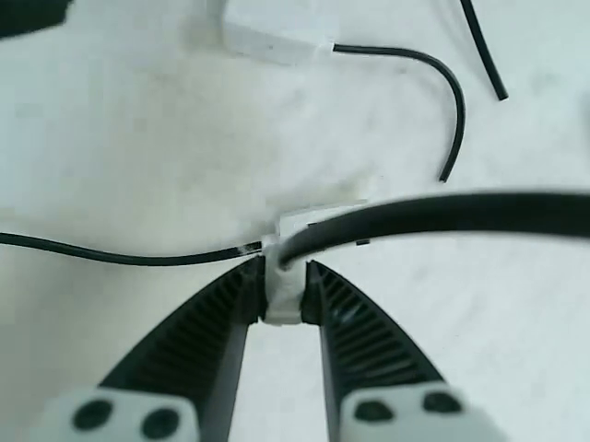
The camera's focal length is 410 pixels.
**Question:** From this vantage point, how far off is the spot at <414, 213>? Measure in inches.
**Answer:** 2.7

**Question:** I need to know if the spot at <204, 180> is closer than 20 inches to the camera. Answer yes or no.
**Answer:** Yes.

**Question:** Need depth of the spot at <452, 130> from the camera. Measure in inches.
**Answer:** 9.2

